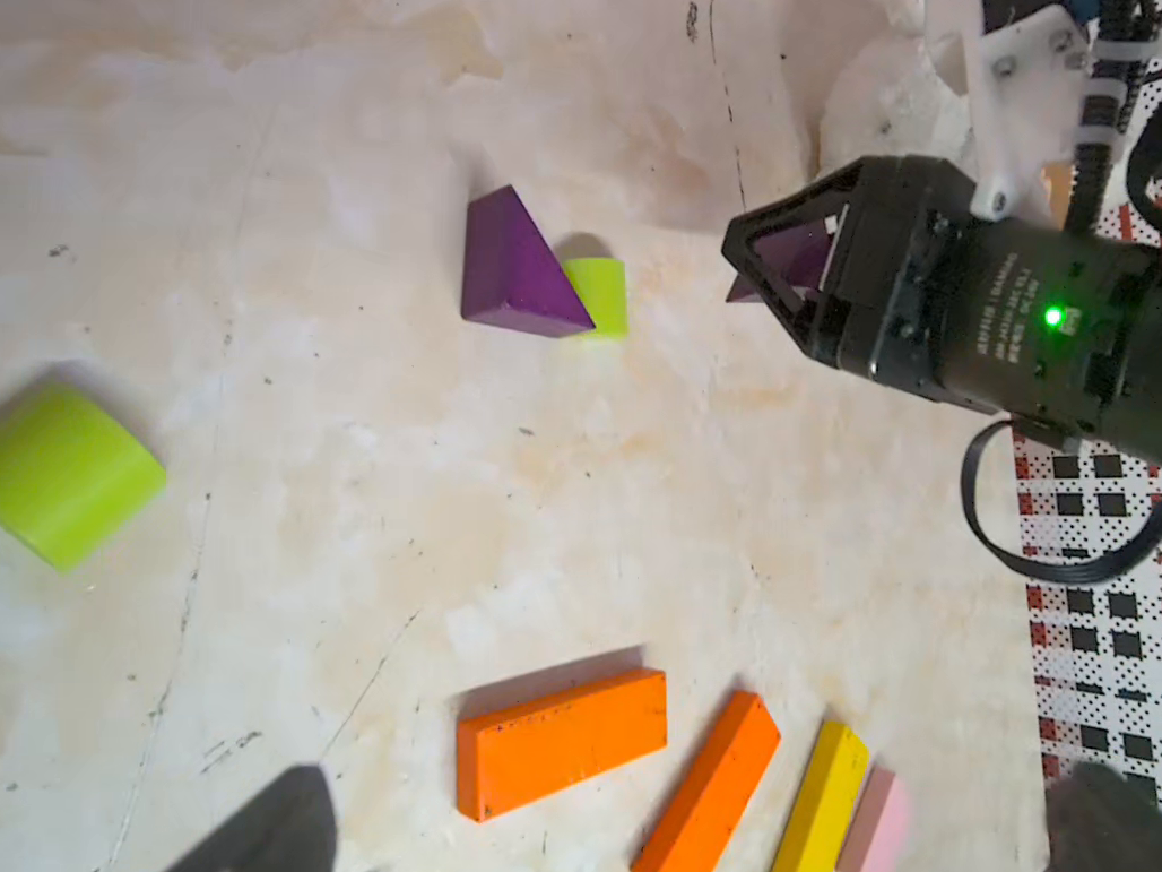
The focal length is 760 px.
Prompt: If my eyes are on the lime-green block at (50,466) and I'm where the camera is, should I glance right or left to spot the orange bar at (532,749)?
Response: Right.

Prompt: If a flash went off at the camera, which object would its light reach last, the orange bar or the lime-green block at (50,466)?
Response: The orange bar.

Prompt: After the wrist spins the camera half a turn around its viewing axis, where would the orange bar be relative to the lime-green block at (50,466): left or right?
Response: Left.

Prompt: Which of the lime-green block at (50,466) or the orange bar would a wiper moving upward from the image's bottom border reach sooner?
Response: The orange bar.

Prompt: In a NumPy image array indexed as img[row, col] with row 0 at the top, is the row index of the lime-green block at (50,466) larger than that of the orange bar?
Response: No.

Prompt: A laser rangefinder at the camera fires one pulse that strikes both the orange bar and the lime-green block at (50,466). Does the reflection off the orange bar come back later?
Response: Yes.

